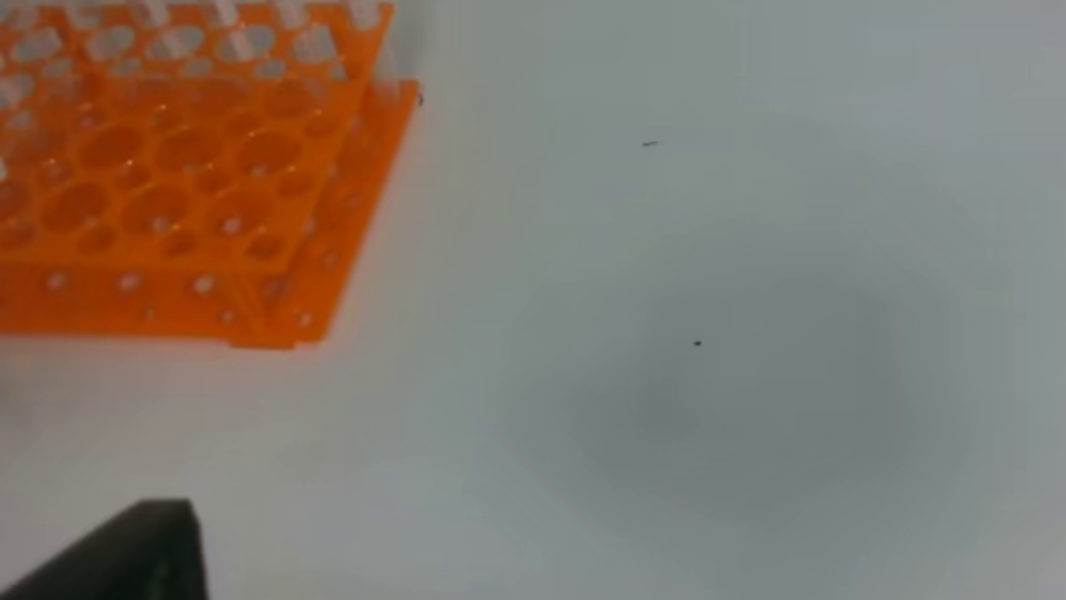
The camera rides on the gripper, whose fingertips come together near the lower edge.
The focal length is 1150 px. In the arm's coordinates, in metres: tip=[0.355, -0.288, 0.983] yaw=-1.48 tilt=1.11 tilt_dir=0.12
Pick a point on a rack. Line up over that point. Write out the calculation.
Rack: pixel (172, 182)
Going straight down, the gripper lands: below the picture
Gap right in the picture ≈ -0.201 m
Gap up in the picture ≈ 0.298 m
Picture right, in the arm's axes = (cos(yaw), sin(yaw)) = (cos(-1.48), sin(-1.48)) = (0.091, -0.996)
Picture up, in the arm's axes = (-sin(yaw), cos(yaw)) = (0.996, 0.091)
Move = gap right * picture right + gap up * picture up = -0.201 * (0.091, -0.996) + 0.298 * (0.996, 0.091) = (0.279, 0.227) m
Goal = tip + move = (0.355, -0.288) + (0.279, 0.227) = (0.634, -0.061) m
Length of the move = sqrt(0.279^2 + 0.227^2) = 0.360 m
Already lined up (within 0.02 m)? 0.360 >= 0.02, so no
